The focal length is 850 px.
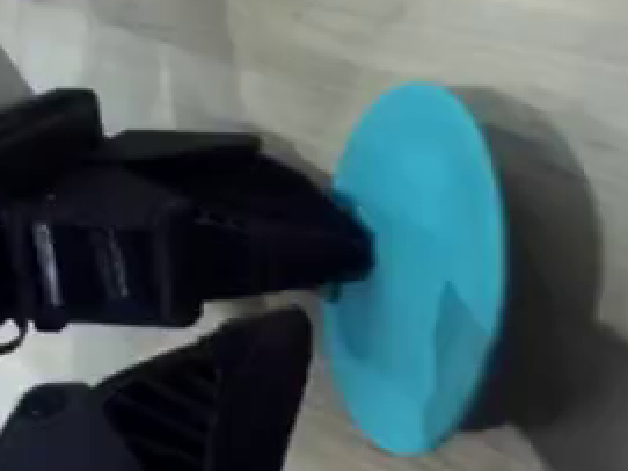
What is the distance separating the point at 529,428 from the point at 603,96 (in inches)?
4.15

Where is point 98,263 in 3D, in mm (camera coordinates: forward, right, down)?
(264, -61, 8)

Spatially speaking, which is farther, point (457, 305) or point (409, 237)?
point (409, 237)

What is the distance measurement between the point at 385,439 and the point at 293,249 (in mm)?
66

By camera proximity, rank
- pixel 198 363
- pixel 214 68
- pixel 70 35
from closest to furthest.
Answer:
pixel 198 363 < pixel 214 68 < pixel 70 35

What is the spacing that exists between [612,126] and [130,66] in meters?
0.242

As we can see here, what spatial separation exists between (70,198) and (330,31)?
0.112 m

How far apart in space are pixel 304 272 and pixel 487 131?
0.245ft

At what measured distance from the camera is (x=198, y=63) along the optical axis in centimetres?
37.5

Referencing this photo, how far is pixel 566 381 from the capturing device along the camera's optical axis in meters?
0.249

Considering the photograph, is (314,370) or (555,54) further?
(314,370)

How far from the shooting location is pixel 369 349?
282mm

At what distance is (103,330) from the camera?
1.403ft

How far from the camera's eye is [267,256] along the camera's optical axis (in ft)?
0.886

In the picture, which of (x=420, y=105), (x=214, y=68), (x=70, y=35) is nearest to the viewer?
(x=420, y=105)

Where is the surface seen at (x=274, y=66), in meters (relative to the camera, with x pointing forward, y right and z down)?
(0.342, -0.014, -0.066)

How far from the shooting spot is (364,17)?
1.012 feet

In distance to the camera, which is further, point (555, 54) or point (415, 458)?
point (415, 458)

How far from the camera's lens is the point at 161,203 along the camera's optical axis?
0.859 feet

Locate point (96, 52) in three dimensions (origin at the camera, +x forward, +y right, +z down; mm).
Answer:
(429, -99, -86)

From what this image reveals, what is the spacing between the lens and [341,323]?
299 mm

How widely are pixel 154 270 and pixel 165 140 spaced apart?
0.247 ft

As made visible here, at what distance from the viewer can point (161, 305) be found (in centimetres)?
26.4
